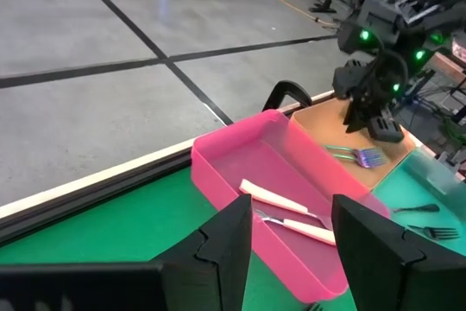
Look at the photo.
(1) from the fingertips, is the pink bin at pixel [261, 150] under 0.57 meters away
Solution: Yep.
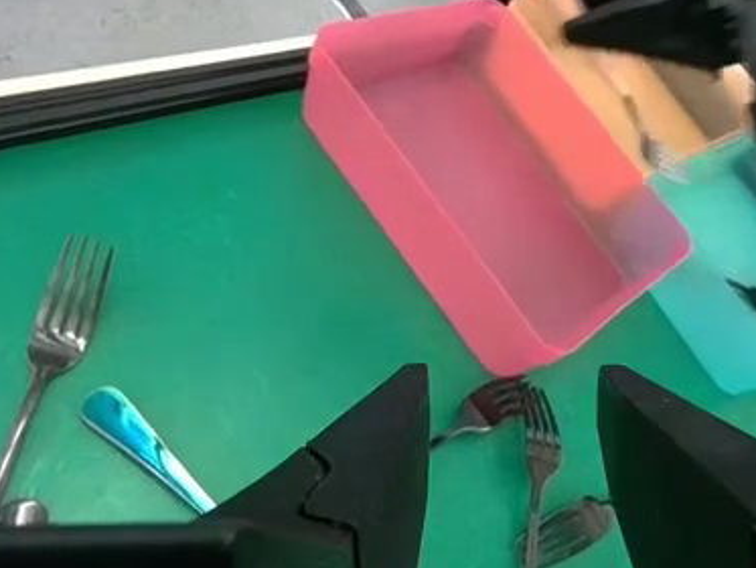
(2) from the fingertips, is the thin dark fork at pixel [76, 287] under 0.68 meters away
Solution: Yep.
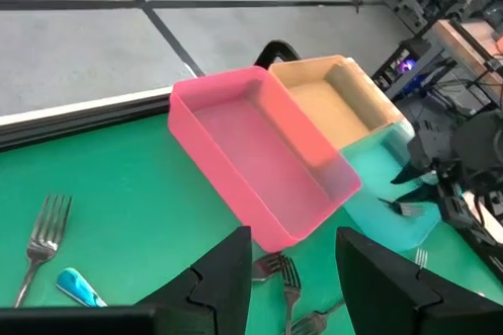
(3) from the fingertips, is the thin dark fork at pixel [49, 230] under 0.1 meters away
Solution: Nope.
